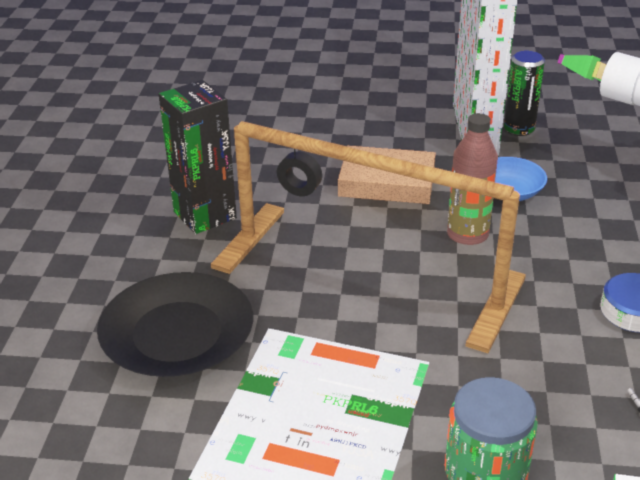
the spot at pixel (249, 203) z-depth (feet) = 4.4
deeper object, the bottle seen at (477, 164) vs the jar seen at (491, 432) = bottle
measured depth of the plate seen at (175, 324) (feet) = 4.0
camera range to the spot at pixel (390, 163) (feet) = 3.9
depth reading for the box seen at (385, 182) (feet) = 4.7
distance the spot at pixel (390, 163) to the box seen at (385, 182) (feet) = 0.8
the spot at pixel (376, 65) observed depth (feet) = 5.9
sensor-to-spot at pixel (525, 40) distance (feet) = 6.2
